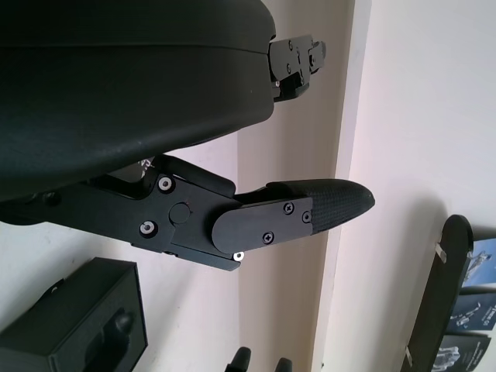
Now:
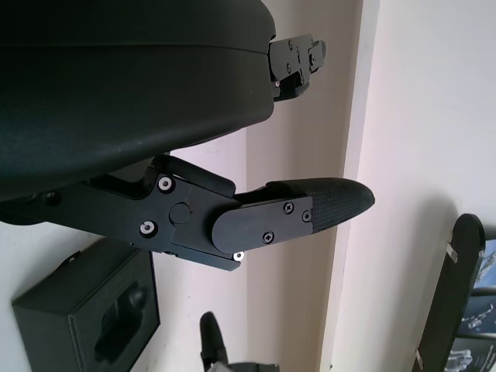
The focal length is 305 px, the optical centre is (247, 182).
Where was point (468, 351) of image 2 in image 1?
[456, 348]
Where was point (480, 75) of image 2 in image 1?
[470, 78]
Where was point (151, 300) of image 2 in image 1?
[138, 323]
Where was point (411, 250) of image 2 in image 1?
[401, 251]
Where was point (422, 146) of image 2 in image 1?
[413, 148]
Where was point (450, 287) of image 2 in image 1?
[439, 286]
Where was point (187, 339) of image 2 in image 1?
[178, 349]
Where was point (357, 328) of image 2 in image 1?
[349, 327]
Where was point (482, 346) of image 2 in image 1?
[469, 342]
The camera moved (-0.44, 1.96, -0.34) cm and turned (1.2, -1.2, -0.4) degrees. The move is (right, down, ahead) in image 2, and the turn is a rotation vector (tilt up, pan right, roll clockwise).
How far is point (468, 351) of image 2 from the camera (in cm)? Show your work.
Same point in image 1: (456, 348)
Lens distortion: small
Corrected for the turn = (456, 348) rotated by (-1.2, 1.2, 0.4) degrees = (467, 360)
Shift in y = 360 - 351 = 9 px, too small to triangulate
Estimated depth: about 70.2 cm
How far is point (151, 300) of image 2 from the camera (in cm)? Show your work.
Same point in image 1: (138, 323)
Lens distortion: small
Corrected for the turn = (138, 323) rotated by (-1.2, 1.2, 0.4) degrees = (143, 329)
Shift in y = 329 - 300 = 29 px
Pixels from centre = 329 - 182 = 147 px
Depth = (focal length * move down - pixels from centre * move ahead) / shift = (305 * 1.96 - 147 * (-0.34)) / 29 = (597.8 - (-49.98)) / 29 = 647.78 / 29 = 22.3 cm
